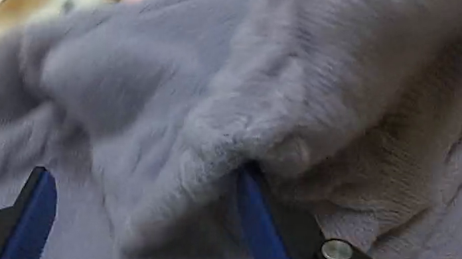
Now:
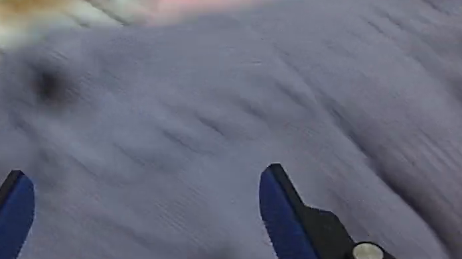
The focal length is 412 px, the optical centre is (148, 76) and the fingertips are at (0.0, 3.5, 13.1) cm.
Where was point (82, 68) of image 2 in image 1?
[78, 46]
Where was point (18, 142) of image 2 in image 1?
[39, 139]
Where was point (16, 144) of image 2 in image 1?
[38, 141]
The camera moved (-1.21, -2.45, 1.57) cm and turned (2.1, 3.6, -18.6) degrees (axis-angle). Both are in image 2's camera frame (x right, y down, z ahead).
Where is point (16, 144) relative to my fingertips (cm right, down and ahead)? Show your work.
Same point in image 1: (38, 141)
Lens distortion: too large to triangulate
Depth by eye ≈ 19.2 cm
Right of the camera ≈ -6.5 cm
Down from the camera ≈ 3.3 cm
Offset = (right, down, depth) - fingertips = (-6.5, 3.3, 19.2) - (0.0, 3.5, 13.1) = (-6.5, -0.2, 6.1) cm
Between the fingers? no
